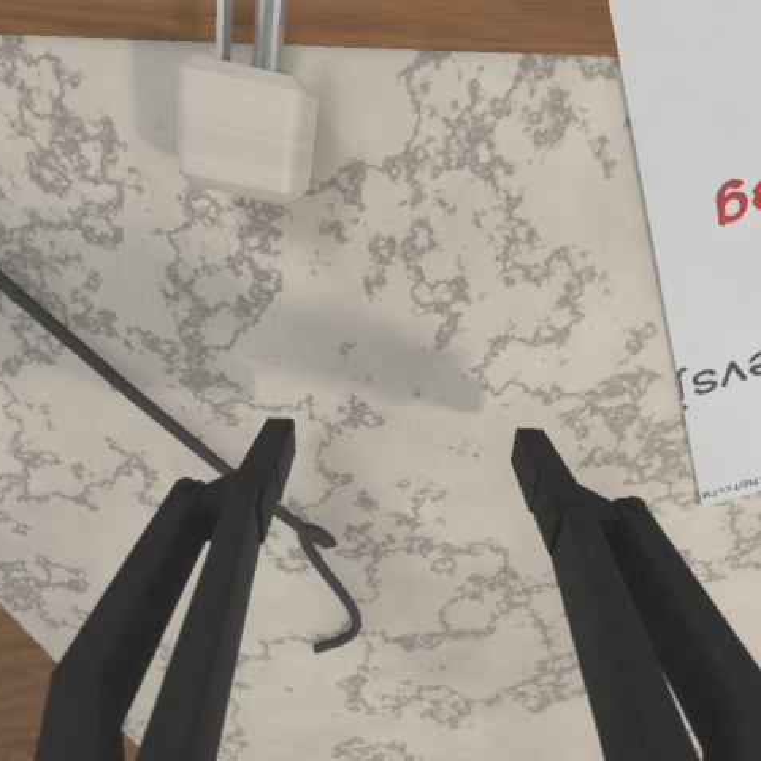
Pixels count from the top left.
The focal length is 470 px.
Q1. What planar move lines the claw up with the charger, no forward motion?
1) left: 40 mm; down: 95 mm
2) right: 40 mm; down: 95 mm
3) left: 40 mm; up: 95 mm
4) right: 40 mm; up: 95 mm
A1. 3

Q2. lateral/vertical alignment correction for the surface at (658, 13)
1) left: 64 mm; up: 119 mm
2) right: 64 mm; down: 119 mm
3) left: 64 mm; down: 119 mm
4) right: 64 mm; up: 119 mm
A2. 4

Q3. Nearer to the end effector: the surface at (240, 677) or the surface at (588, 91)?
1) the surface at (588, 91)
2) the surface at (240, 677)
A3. 1

